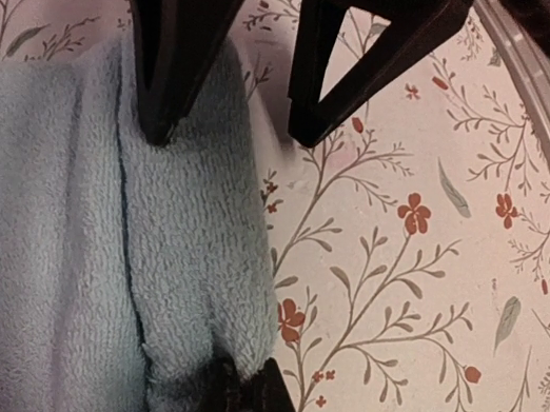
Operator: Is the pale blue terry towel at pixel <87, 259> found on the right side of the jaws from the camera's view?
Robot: no
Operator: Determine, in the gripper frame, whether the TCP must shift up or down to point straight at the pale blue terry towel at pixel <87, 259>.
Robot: up
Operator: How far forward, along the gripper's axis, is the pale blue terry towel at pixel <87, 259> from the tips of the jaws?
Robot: 1.8 centimetres
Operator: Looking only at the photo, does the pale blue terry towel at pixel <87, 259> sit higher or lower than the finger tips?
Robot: higher
